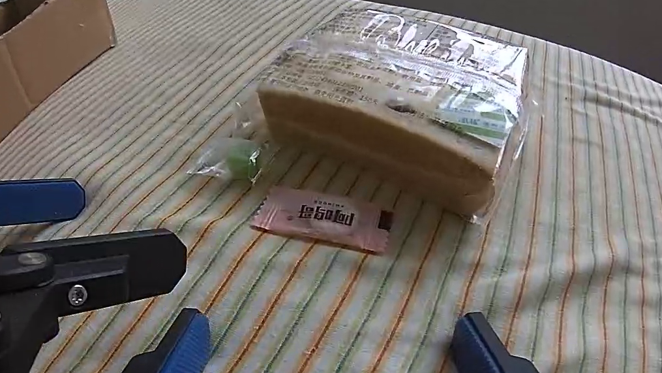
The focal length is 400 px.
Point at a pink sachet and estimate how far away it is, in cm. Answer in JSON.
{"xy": [349, 222], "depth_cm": 14.4}
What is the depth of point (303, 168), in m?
0.164
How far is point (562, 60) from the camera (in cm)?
23.3
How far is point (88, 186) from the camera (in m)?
0.161
